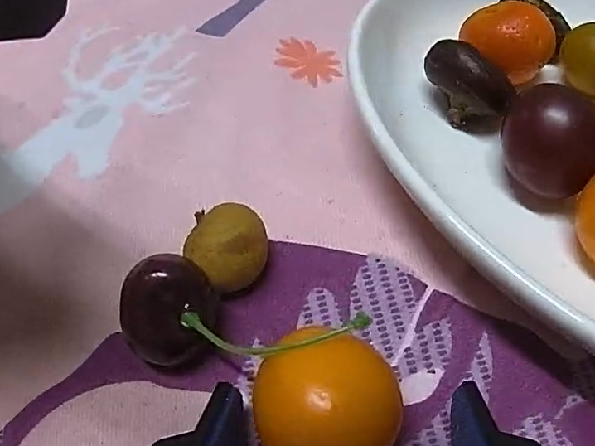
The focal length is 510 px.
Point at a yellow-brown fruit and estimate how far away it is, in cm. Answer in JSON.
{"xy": [228, 246], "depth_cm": 14.0}
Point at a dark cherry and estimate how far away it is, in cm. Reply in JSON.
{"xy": [166, 311], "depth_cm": 12.2}
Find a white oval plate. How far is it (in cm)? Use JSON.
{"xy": [429, 191], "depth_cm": 13.2}
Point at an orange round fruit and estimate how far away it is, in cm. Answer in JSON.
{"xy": [327, 406], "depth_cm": 10.6}
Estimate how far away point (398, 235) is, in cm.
16.3
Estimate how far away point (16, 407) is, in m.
0.124
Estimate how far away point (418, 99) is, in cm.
19.5
